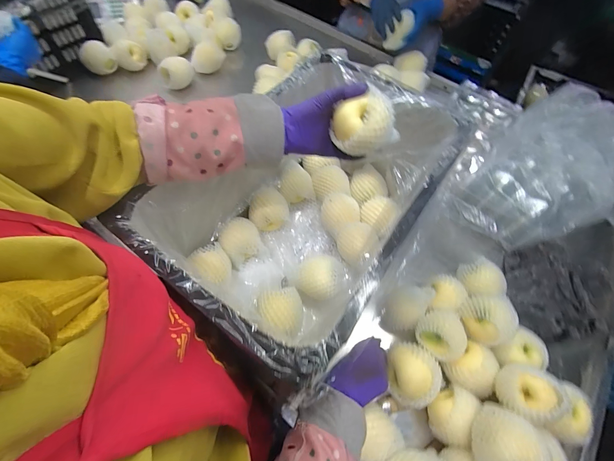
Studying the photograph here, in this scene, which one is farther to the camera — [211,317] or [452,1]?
[452,1]

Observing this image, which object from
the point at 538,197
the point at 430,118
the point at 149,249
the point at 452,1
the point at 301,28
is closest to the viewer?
the point at 149,249

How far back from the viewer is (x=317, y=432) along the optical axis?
1.144 feet

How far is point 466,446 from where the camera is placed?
425mm

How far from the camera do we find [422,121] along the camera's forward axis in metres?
0.53

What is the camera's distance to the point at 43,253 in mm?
178

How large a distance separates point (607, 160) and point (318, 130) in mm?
689

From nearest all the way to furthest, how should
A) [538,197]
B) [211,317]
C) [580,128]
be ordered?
[211,317]
[538,197]
[580,128]

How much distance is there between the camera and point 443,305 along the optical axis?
53.4 cm

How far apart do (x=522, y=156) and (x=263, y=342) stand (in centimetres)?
71.7

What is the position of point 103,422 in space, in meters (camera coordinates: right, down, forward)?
(-0.120, 0.113, 0.168)

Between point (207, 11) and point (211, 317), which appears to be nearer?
point (211, 317)

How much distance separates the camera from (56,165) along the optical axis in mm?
268

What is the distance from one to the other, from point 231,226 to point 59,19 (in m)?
0.81

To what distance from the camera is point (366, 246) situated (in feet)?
1.79

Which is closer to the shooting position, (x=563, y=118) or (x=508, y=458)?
(x=508, y=458)

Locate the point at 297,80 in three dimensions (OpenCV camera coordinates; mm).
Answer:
(-17, -269, 513)

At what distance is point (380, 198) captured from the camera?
0.60m

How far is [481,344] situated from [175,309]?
1.618 feet

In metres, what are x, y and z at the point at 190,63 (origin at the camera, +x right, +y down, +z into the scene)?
(-0.357, -0.507, 0.870)

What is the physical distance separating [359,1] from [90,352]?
1.19 meters

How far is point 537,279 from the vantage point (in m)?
0.59

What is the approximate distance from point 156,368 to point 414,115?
1.763ft
